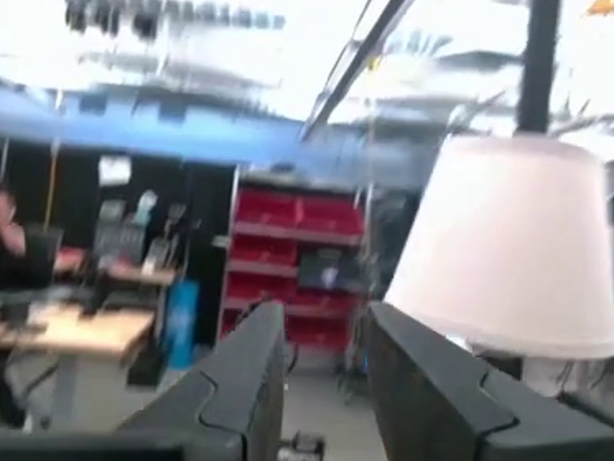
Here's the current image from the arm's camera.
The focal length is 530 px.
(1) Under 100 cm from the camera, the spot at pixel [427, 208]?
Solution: yes
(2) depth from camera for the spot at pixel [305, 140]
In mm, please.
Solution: 5234
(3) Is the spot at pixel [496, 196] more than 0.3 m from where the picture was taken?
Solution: yes
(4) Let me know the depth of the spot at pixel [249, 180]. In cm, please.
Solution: 513.2
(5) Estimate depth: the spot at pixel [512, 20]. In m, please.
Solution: 3.813
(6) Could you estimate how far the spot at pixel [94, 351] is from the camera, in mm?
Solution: 1976
